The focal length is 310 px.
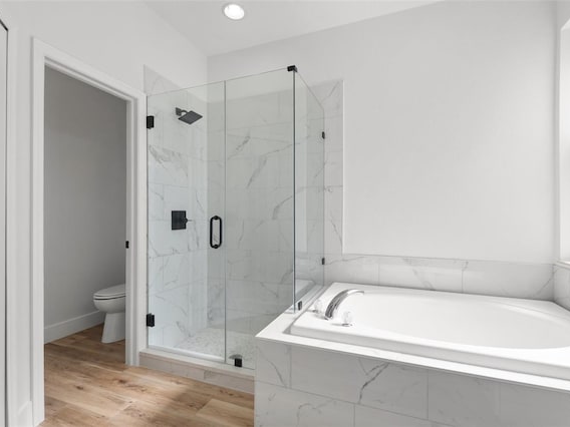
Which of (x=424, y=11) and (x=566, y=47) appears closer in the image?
(x=566, y=47)

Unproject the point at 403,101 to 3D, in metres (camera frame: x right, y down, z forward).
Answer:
(0.91, -0.85, 2.33)

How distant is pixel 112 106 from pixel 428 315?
11.8 ft

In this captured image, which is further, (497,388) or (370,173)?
(370,173)

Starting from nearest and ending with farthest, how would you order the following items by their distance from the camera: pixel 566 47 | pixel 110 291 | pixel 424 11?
1. pixel 566 47
2. pixel 424 11
3. pixel 110 291

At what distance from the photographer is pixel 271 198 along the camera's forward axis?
6.96 ft

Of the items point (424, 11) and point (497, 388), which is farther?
point (424, 11)

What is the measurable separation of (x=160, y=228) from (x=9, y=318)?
3.50 ft

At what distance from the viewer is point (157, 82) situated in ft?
8.06

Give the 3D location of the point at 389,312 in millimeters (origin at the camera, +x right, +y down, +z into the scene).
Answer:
(728, 684, 2118)

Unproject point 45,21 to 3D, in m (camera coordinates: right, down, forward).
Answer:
(-1.28, -1.03, 1.69)

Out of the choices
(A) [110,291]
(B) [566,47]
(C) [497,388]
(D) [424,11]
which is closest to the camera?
(C) [497,388]

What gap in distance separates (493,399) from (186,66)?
308 cm

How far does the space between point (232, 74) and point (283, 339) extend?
2.47 metres

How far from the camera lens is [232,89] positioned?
2.25 m

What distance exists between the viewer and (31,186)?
63.4 inches

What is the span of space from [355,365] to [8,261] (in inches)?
65.7

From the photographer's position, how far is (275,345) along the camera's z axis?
58.5 inches

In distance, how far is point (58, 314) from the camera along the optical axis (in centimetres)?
284

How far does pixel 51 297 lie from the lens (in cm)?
280

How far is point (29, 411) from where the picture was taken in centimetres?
160

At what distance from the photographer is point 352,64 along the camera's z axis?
2483 mm

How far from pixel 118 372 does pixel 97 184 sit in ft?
6.32
